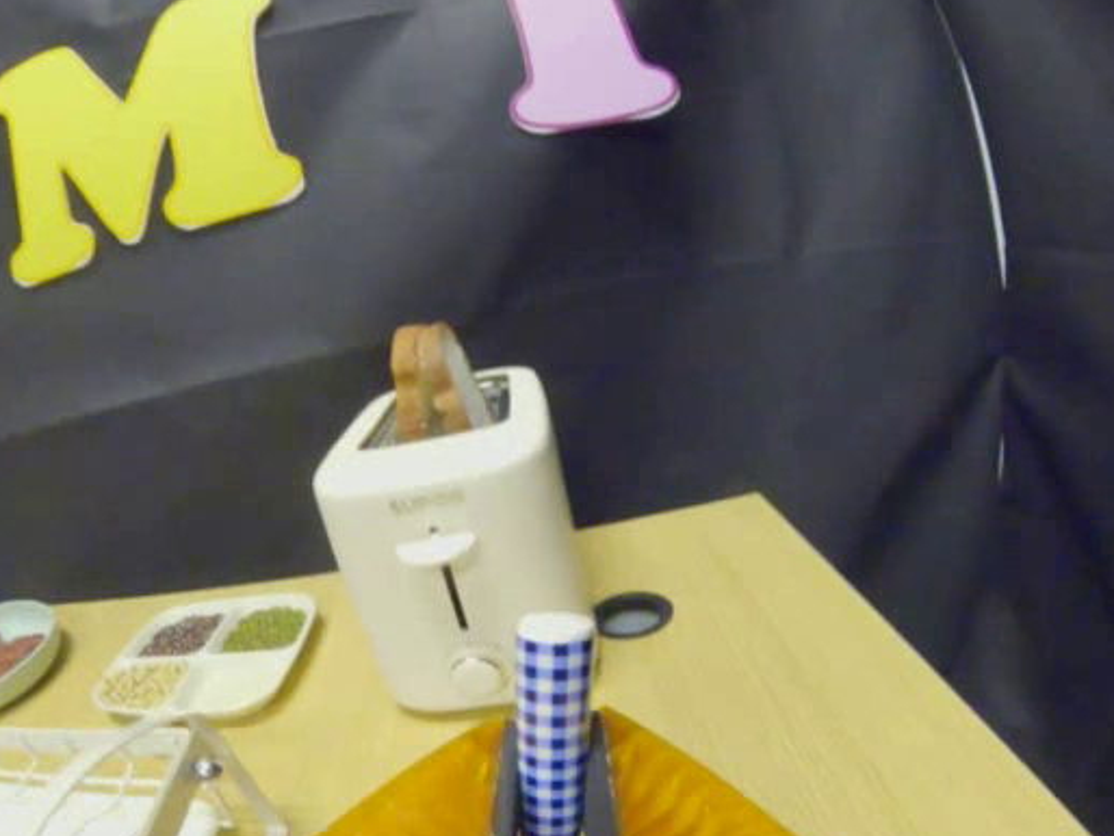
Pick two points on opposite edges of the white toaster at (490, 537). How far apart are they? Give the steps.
True size ≈ 11.6 cm
Edge pixels: (343, 574), (570, 518)
Size in the image = √((570 - 343)² + (574 - 518)²) = 234 px
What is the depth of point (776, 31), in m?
0.562
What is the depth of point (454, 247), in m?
0.604
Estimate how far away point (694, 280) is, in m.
0.641
